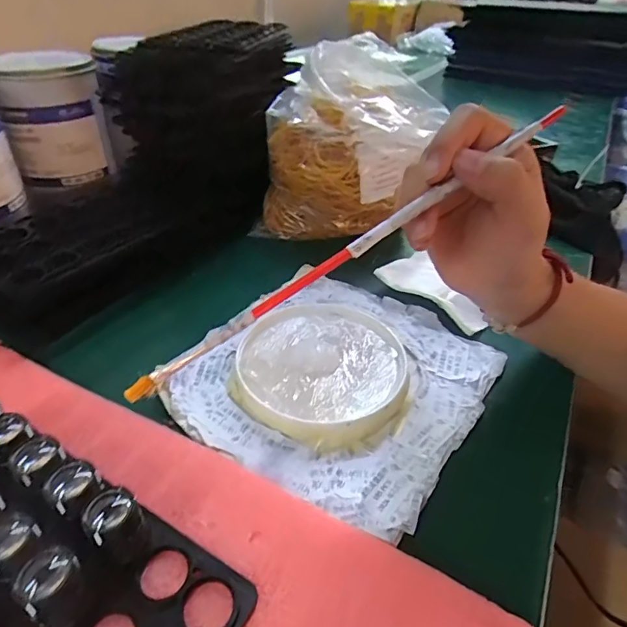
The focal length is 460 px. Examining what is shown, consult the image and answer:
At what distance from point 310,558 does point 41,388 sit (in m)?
0.20

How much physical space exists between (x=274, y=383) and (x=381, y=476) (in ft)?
0.30

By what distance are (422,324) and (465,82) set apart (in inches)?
42.81

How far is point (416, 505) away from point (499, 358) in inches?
5.76

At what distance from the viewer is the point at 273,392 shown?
0.30 m

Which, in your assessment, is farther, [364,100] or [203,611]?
[364,100]

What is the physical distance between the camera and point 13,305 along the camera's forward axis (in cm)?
32.0

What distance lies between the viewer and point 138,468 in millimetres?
260

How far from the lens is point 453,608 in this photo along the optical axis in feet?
0.68

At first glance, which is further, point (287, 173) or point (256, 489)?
point (287, 173)

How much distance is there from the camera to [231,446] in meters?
0.28

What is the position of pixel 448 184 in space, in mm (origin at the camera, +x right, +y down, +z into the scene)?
(65, -61, 218)

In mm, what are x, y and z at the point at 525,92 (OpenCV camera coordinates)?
(557, -579, 1192)

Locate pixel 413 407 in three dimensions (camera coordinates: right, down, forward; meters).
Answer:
(0.068, 0.063, 0.309)

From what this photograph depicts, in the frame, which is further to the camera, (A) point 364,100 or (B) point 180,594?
(A) point 364,100

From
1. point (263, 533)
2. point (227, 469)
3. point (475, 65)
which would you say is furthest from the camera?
point (475, 65)

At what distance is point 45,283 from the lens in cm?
32.6

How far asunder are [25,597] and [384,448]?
19.0 centimetres

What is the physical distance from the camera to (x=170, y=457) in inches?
10.46

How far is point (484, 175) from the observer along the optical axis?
0.21 metres

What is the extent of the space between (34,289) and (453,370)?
30.8 cm

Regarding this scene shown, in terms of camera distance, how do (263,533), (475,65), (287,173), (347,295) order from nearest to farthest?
(263,533) → (347,295) → (287,173) → (475,65)

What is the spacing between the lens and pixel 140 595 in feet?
0.69
